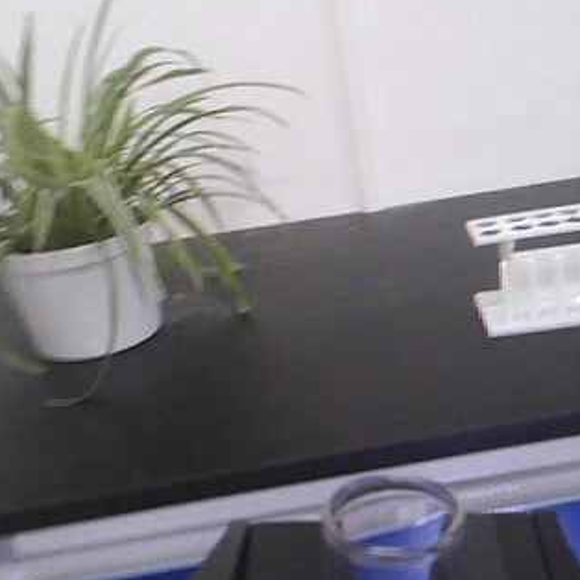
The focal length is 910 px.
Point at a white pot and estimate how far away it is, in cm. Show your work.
Pixel: (58, 289)
Edge pixels: (18, 312), (159, 290)
Apparent size = √((159 − 18)² + (312 − 290)²) = 143 px
Physical size ≈ 14.6 cm
Depth = focal length × physical size ÷ apparent size = 910 × 14.6 ÷ 143 = 92.9 cm
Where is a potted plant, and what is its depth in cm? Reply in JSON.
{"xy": [58, 202], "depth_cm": 92.2}
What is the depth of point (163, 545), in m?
0.79
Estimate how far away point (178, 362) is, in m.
0.95
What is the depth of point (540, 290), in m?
0.94
